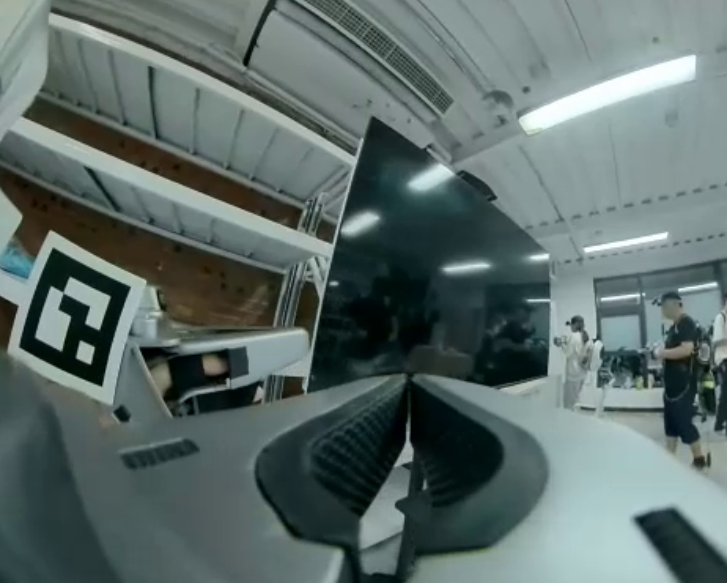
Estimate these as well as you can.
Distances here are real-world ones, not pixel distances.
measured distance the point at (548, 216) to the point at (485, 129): 1.72m
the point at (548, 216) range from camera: 2.44m
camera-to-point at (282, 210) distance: 1.39m
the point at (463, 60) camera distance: 1.04m
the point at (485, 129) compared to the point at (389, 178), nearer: the point at (389, 178)
